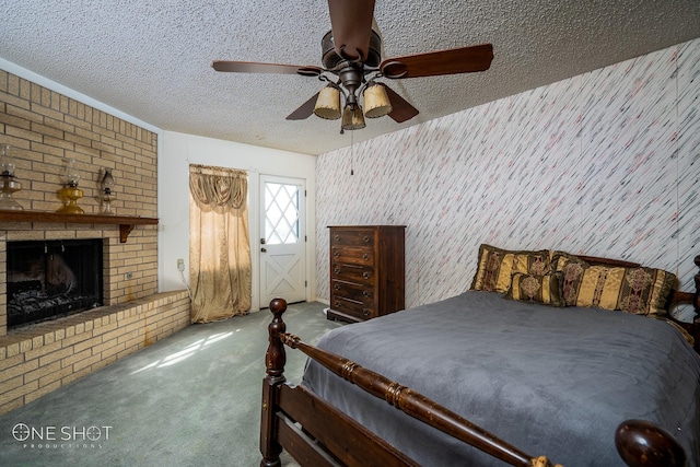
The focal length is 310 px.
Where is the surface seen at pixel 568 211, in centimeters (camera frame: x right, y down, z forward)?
(177, -18, 251)

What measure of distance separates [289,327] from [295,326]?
83 mm

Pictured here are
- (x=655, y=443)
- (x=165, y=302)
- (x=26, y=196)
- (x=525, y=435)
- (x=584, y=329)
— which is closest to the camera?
(x=655, y=443)

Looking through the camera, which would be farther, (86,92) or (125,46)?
(86,92)

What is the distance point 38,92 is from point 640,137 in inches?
178

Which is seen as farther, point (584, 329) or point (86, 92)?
point (86, 92)

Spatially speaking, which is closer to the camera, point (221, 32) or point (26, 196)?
point (221, 32)

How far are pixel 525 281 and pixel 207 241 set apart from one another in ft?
11.7

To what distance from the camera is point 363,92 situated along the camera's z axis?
1.48 meters

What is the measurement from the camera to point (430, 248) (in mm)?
3443

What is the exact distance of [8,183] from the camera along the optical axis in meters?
2.19

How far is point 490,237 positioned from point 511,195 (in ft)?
1.42

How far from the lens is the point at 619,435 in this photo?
1.76 feet

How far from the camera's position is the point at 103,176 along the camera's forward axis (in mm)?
2990

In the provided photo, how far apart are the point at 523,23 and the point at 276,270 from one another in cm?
392

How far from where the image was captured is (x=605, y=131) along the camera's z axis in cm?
233

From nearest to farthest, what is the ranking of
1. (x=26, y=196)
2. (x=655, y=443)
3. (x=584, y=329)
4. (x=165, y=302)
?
(x=655, y=443) → (x=584, y=329) → (x=26, y=196) → (x=165, y=302)

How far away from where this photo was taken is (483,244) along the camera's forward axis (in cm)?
287

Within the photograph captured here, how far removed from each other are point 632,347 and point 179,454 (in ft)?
7.33

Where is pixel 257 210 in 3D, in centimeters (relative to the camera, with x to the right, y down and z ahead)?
(-131, -33, 438)

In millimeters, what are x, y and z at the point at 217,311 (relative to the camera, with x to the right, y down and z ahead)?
(-1708, 998, 3973)

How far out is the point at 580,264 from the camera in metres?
2.21

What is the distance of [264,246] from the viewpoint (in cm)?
446
